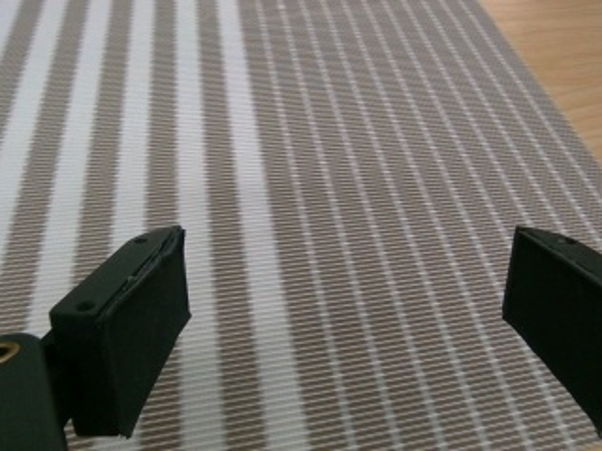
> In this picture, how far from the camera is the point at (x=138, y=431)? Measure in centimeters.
11.1cm
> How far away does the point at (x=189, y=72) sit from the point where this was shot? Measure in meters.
0.194m
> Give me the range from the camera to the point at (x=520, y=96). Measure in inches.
8.1in
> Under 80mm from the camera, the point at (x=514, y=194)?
no
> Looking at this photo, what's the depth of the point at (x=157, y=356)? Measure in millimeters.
81mm
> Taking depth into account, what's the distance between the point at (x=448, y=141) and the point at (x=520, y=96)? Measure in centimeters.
5.8cm
